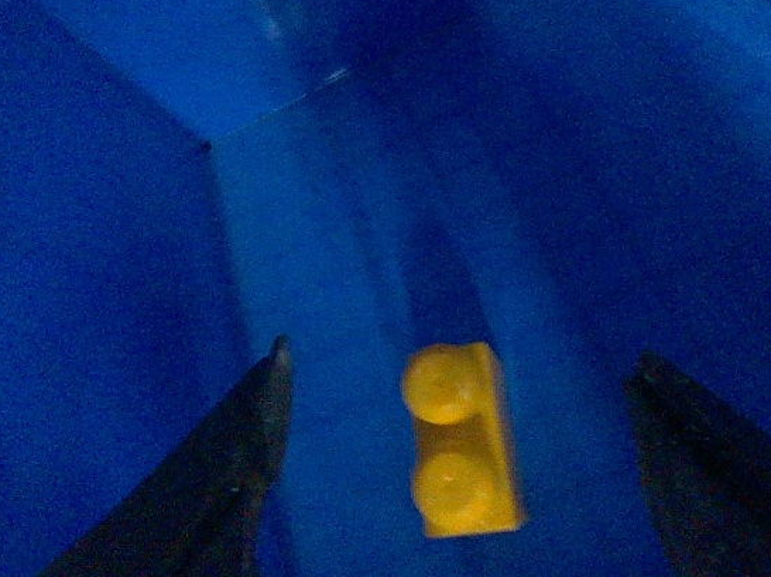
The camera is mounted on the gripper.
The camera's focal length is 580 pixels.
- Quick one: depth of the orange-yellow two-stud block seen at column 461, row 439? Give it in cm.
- 19.6cm, roughly.
